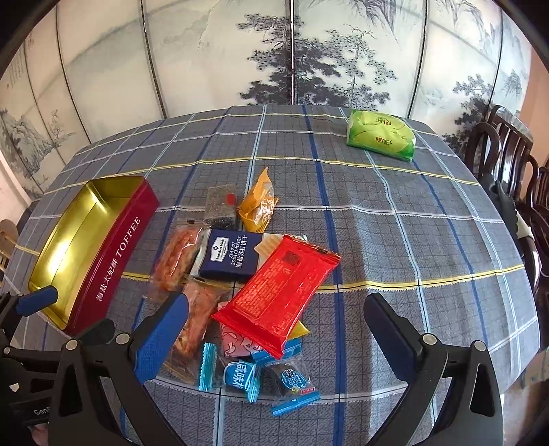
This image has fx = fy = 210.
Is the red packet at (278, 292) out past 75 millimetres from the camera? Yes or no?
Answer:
yes
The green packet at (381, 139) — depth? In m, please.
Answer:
0.322
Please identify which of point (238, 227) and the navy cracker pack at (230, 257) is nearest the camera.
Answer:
navy cracker pack at (230, 257)
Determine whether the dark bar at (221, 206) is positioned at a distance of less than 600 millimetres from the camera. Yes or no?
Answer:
yes
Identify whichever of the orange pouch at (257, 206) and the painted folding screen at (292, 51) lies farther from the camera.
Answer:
painted folding screen
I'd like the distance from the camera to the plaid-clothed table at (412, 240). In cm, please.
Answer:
23.2
